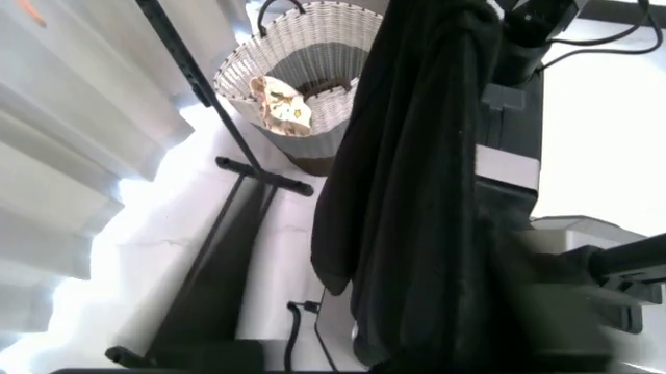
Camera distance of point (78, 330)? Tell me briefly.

The depth is 108 centimetres.

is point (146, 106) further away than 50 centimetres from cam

Yes

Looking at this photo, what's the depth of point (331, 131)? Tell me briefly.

Around 98 centimetres.

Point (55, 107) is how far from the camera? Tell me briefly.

Roughly 100 centimetres from the viewpoint.

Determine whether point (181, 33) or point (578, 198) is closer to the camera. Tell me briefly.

Point (578, 198) is in front.

